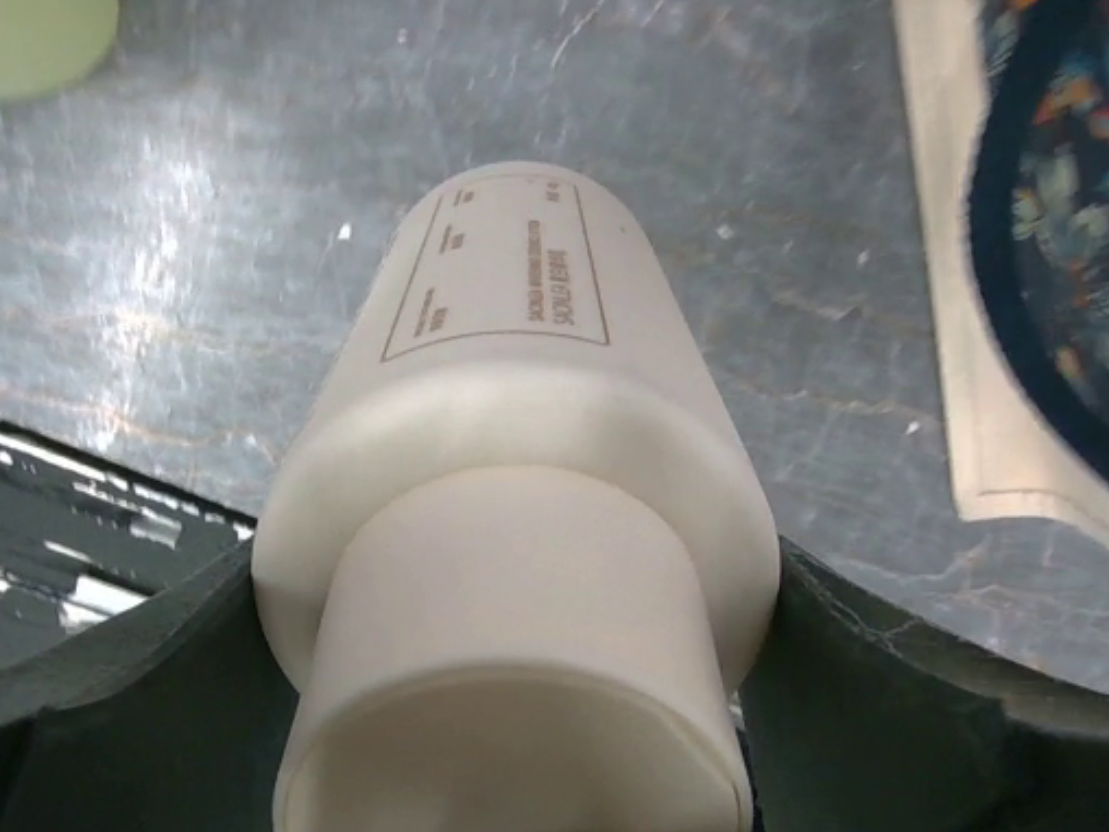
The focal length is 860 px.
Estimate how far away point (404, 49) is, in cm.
30.8
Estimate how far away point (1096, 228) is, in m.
0.256
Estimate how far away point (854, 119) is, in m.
0.329
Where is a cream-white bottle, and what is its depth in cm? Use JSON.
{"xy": [518, 540], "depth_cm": 9.5}
